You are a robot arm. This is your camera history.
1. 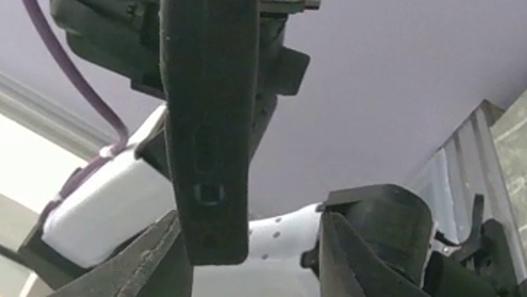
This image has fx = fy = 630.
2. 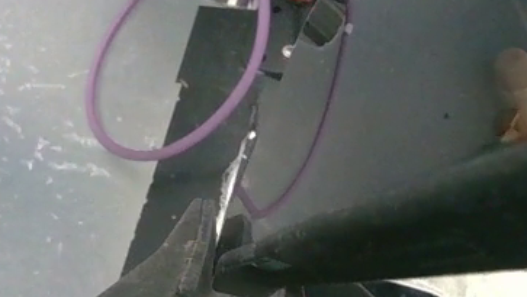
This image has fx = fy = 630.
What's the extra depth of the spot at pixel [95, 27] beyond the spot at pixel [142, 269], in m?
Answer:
Roughly 0.381 m.
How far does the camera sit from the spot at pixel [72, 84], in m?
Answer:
Roughly 0.470 m.
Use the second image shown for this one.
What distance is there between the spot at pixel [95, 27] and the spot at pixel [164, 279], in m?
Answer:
Roughly 0.419 m.
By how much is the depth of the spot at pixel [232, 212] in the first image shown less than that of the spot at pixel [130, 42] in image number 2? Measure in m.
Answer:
0.374 m.
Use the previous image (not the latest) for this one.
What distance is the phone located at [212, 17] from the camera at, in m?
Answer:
Roughly 0.075 m.
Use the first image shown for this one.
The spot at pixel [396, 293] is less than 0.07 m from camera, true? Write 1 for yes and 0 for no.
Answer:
0
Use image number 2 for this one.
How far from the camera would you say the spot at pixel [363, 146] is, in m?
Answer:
Roughly 0.417 m.
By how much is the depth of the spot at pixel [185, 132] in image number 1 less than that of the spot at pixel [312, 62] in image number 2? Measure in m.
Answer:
0.356 m.
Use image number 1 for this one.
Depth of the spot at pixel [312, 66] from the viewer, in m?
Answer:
Roughly 0.700 m.
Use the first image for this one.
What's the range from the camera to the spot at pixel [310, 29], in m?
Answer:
Roughly 0.681 m.
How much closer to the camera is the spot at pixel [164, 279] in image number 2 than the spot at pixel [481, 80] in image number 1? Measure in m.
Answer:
0.581 m.
